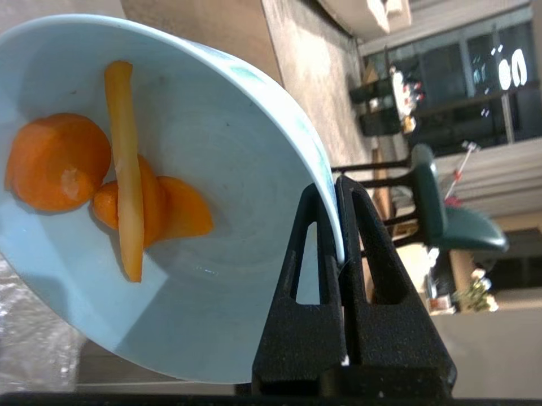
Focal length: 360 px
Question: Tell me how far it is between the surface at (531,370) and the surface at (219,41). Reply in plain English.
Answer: roughly 1.397 m

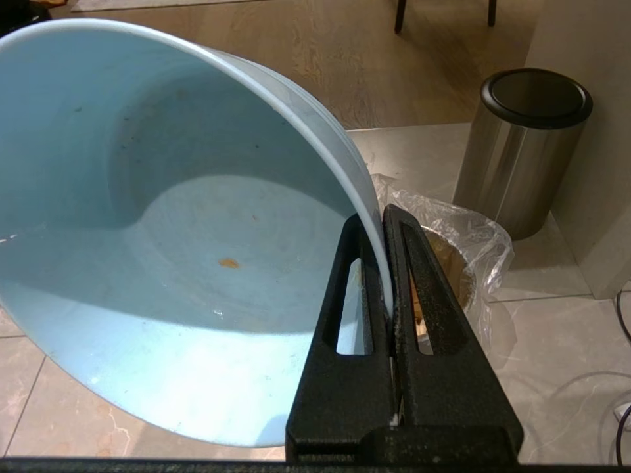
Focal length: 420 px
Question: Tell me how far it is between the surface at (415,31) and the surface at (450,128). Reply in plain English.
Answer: roughly 0.665 m

